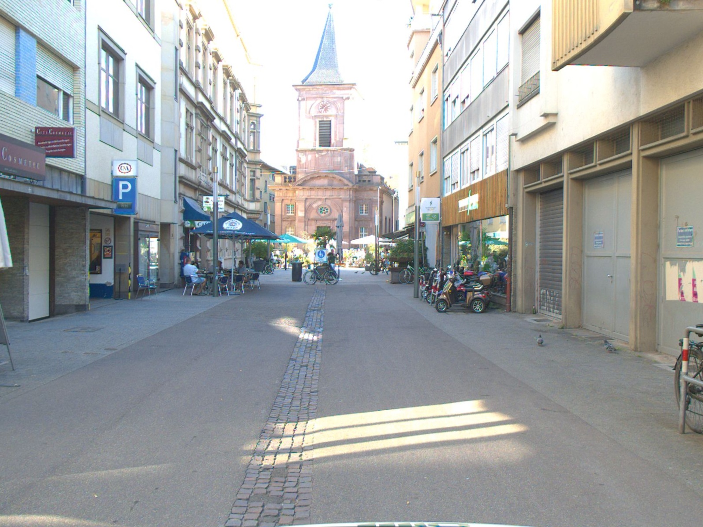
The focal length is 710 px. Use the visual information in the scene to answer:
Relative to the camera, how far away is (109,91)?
21041 mm

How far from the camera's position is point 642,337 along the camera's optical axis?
1167cm

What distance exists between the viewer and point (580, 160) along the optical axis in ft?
49.4

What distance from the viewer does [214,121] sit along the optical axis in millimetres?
38010

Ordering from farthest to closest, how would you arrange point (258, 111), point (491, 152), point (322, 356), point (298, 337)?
point (258, 111) > point (491, 152) > point (298, 337) > point (322, 356)

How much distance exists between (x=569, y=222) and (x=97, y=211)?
12.5 meters

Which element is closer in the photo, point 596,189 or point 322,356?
point 322,356

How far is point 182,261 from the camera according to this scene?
1204 inches

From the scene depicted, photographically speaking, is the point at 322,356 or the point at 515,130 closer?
the point at 322,356

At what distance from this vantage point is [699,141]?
9.92 metres

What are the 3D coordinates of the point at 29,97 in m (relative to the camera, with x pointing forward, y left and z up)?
(15.05, 6.73, 3.32)

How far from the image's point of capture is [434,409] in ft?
24.2

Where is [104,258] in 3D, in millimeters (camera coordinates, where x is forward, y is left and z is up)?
(23150, 7943, 158)

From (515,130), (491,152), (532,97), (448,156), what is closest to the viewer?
(532,97)

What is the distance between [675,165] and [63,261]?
14510mm

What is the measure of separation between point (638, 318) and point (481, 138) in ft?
41.3

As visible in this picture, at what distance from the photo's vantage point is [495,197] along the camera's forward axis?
21014 millimetres

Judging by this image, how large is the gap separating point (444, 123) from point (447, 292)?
12909mm

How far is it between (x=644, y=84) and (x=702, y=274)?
121 inches

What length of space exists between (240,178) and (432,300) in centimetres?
3224

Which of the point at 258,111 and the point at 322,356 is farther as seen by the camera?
the point at 258,111

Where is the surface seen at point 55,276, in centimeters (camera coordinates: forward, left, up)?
(1830, 750, -33)

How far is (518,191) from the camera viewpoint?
19153 millimetres
